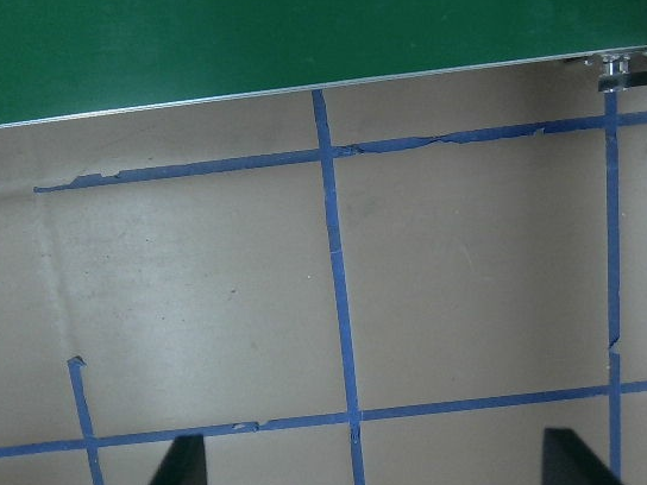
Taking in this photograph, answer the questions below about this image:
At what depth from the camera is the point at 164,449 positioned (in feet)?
1.706

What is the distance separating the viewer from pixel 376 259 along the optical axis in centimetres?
48.5

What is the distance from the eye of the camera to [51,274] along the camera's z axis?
0.491 meters

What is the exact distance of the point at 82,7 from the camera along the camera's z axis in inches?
14.81

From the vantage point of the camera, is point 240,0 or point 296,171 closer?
point 240,0

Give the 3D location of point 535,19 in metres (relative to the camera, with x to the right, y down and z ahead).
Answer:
(0.146, -0.153, 0.376)

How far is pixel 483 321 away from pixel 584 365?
0.340ft

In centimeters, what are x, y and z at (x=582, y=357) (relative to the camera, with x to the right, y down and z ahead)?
(23.6, 10.5, 49.7)

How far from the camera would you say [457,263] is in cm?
48.4

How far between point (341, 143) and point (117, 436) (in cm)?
34.3

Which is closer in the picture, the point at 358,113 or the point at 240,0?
the point at 240,0

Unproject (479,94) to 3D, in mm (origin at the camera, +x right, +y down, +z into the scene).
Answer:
(131, -124, 458)

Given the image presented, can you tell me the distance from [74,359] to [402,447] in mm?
314

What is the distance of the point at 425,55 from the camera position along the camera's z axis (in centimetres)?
38.0

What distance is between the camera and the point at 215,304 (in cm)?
49.4

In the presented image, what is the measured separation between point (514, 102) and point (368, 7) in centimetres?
16.0

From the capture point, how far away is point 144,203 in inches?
18.85

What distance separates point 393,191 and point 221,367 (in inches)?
8.76

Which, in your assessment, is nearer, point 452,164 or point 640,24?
point 640,24

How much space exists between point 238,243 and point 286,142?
9.7 cm

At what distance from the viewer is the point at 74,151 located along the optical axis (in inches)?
18.58
